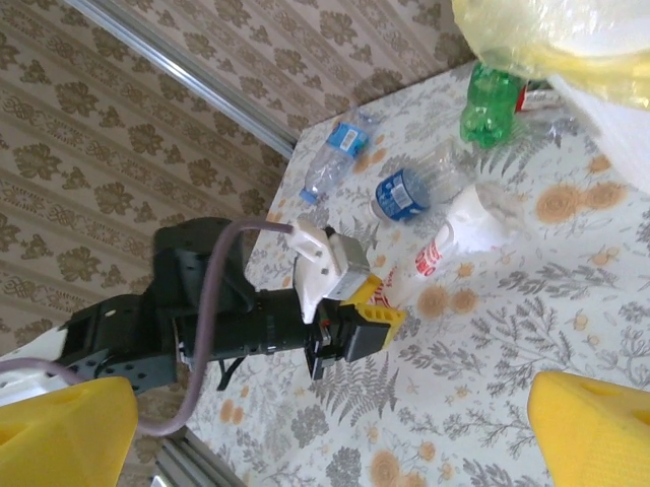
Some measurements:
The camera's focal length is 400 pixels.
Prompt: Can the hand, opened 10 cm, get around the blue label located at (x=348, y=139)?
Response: Yes

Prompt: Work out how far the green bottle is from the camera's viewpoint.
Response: 47.9 cm

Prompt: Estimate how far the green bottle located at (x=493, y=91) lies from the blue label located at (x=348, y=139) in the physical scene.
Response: 27.7 cm

